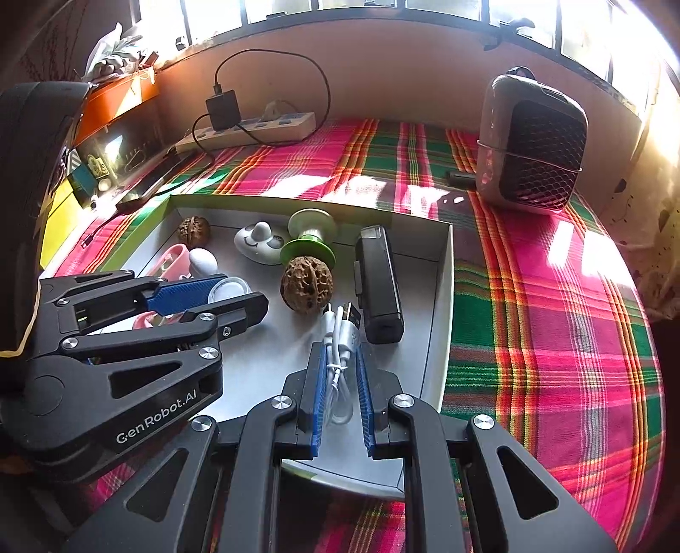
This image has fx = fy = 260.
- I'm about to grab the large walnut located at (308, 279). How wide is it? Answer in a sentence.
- The breadth of the large walnut located at (308, 279) is about 0.028 metres.
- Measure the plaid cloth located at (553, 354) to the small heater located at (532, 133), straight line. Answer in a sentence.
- The vector from the plaid cloth located at (553, 354) to the small heater located at (532, 133) has a length of 0.171 metres.
